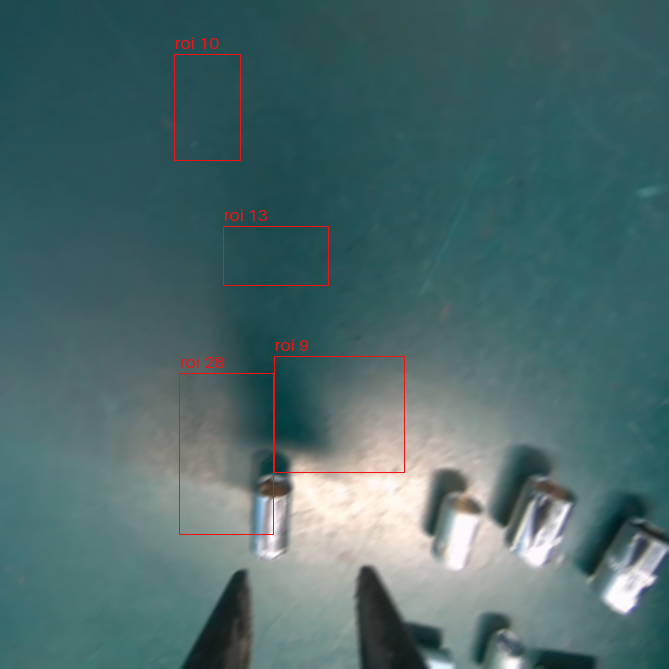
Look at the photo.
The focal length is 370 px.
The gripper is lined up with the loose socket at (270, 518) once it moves 0.4 inches left and 0.0 inches up.
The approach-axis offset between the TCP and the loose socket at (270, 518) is 0.4 inches.
